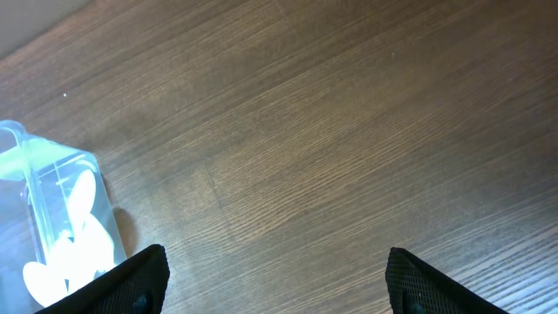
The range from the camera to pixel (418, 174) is 0.286 m.
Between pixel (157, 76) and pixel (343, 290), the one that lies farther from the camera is pixel (157, 76).
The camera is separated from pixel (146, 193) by 0.327 m.
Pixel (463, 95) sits 0.291 m from the camera.
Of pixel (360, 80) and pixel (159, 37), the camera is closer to pixel (360, 80).
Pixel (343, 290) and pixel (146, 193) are 0.240 m apart.
